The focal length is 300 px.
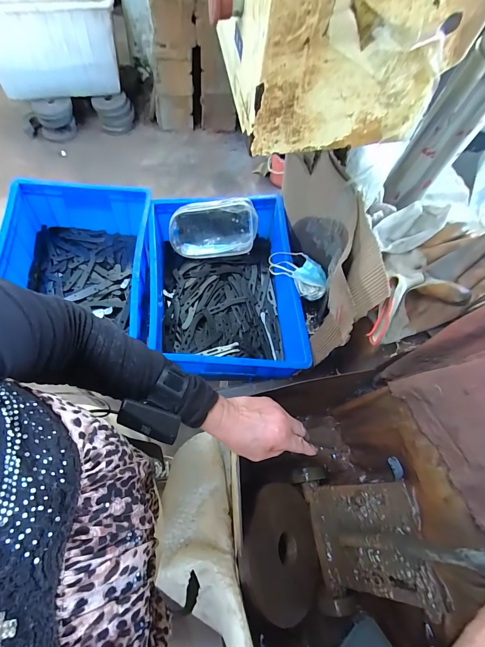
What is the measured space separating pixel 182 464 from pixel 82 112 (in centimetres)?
214.3

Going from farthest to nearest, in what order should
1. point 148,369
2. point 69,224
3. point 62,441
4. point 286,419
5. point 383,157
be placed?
point 69,224, point 383,157, point 286,419, point 148,369, point 62,441

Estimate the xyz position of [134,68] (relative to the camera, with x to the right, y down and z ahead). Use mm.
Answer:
(-668, -1441, 2025)

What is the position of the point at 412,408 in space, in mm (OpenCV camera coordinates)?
(208, 115, 390)

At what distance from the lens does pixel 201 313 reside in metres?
0.689

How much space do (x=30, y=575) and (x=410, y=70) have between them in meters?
0.515

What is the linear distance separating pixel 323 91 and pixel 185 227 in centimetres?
43.5

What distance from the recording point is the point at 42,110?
1793mm

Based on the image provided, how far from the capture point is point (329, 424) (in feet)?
2.033

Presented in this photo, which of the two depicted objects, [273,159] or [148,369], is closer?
[148,369]

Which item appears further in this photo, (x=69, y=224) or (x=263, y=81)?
(x=69, y=224)

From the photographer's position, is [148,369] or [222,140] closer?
[148,369]

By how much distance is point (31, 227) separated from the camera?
2.449ft

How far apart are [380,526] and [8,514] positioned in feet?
1.502

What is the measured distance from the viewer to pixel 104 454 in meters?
0.188

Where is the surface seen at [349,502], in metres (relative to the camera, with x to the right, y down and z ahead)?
(0.164, 0.285, 0.445)

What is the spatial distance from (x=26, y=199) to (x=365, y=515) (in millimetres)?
924

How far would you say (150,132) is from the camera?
1.875 metres

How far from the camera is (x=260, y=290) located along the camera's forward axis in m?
0.740

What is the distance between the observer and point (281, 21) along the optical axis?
0.305 meters

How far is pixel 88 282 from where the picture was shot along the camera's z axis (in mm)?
683

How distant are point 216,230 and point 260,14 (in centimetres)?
43.0

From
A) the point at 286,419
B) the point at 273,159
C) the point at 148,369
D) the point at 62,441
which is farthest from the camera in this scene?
the point at 273,159
